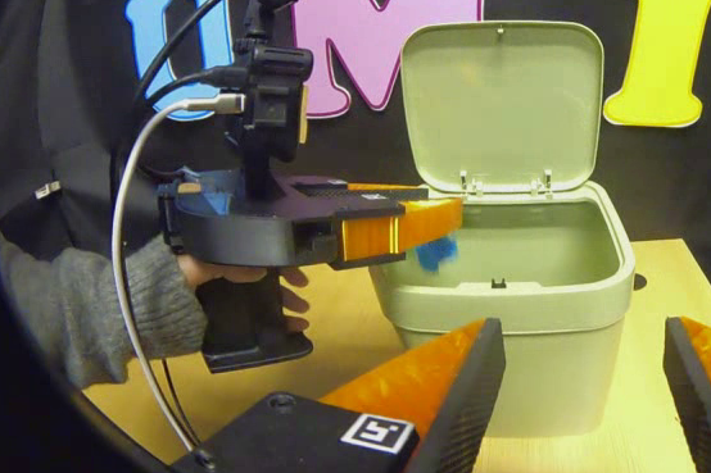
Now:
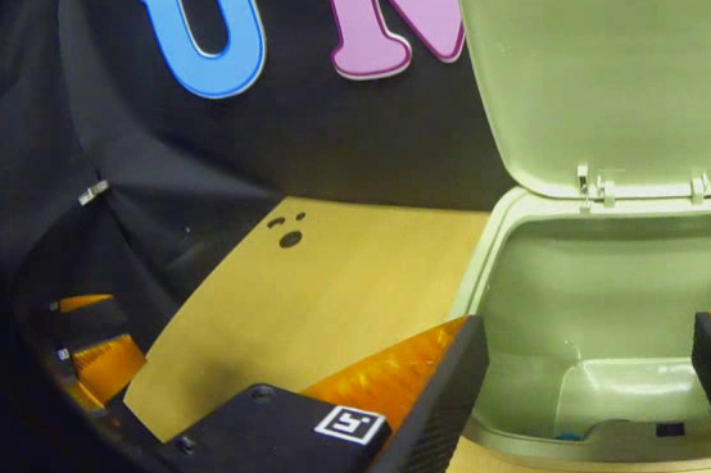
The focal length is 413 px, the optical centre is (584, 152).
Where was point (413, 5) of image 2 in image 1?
[357, 67]
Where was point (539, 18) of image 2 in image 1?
[443, 81]
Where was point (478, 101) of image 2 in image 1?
[393, 143]
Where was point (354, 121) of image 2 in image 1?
[295, 153]
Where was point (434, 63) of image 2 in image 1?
[366, 111]
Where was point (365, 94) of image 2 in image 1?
[308, 131]
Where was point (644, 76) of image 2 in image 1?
[498, 115]
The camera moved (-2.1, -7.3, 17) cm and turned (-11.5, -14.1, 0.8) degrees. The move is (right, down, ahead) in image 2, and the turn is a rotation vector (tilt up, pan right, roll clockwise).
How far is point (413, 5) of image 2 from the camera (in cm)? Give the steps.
Same point in image 1: (357, 67)
Lens distortion: too large to triangulate
Estimated depth: about 39.3 cm
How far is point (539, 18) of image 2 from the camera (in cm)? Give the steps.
Same point in image 1: (443, 81)
Lens distortion: too large to triangulate
Estimated depth: about 19.9 cm
